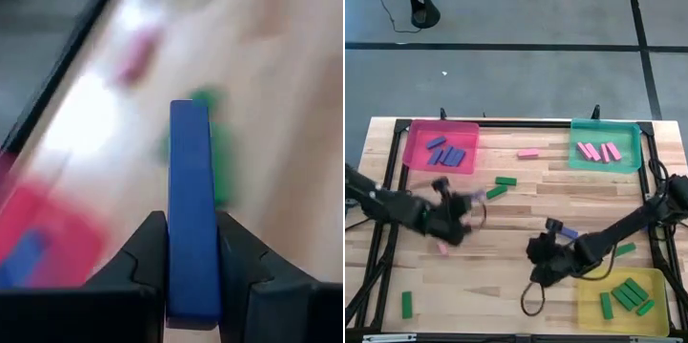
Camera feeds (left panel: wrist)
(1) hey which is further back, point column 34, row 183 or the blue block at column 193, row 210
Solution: point column 34, row 183
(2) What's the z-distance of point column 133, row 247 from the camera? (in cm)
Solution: 7.6 centimeters
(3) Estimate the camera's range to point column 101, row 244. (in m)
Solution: 0.286 meters
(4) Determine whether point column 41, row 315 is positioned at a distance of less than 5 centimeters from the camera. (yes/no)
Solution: yes
